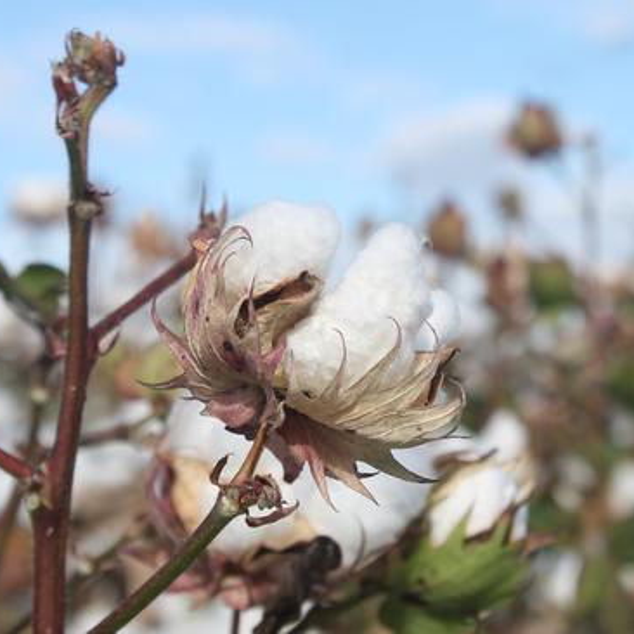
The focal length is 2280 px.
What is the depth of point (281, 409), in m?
0.48
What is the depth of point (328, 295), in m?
0.49
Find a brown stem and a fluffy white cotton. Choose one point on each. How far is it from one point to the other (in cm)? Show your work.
Brown stem: at (142, 297), depth ≈ 53.3 cm
Fluffy white cotton: at (310, 511), depth ≈ 57.6 cm
Gap in the image plane ≈ 6.6 cm
Depth gap = 57.6 - 53.3 = 4.3 cm
Straight-line distance = √(gap in the image plane² + depth gap²) = √(6.6² + 4.3²) = 7.9 cm
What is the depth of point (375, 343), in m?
0.48
